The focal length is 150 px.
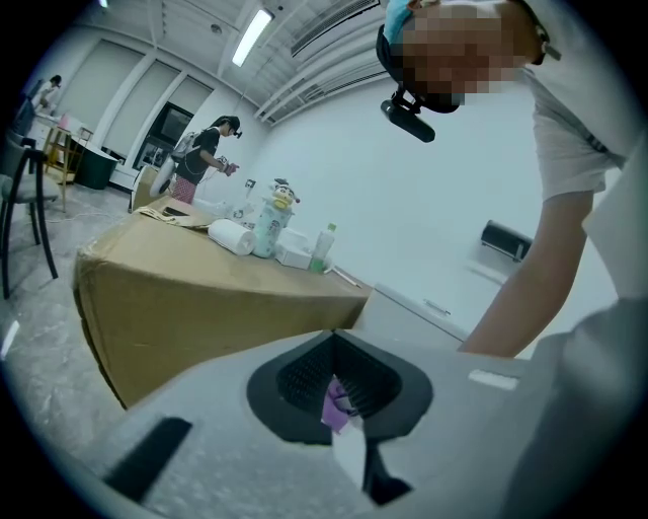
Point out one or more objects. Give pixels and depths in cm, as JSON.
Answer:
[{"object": "paper roll", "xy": [230, 236], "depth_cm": 32.5}]

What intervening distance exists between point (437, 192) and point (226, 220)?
85.4 cm

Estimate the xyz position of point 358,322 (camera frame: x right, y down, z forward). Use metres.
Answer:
(0.094, 0.210, 0.458)

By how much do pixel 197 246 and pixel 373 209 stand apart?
0.795 metres

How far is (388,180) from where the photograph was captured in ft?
2.596

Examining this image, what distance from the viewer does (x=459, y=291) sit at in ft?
1.599

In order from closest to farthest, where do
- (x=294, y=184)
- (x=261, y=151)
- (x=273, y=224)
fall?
1. (x=273, y=224)
2. (x=294, y=184)
3. (x=261, y=151)

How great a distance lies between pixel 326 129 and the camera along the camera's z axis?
1.357m

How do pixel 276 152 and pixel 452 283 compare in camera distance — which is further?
pixel 276 152

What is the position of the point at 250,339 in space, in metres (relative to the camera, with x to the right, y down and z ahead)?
(-0.144, 0.151, 0.242)

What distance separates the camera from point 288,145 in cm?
184.6

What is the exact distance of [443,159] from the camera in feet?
1.987

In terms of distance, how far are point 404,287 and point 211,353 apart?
2.250 ft

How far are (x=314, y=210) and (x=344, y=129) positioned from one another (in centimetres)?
86.0

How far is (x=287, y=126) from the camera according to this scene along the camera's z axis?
2178mm

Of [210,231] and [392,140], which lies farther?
[392,140]

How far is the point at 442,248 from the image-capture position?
1.836ft

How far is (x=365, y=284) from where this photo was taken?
0.727 m
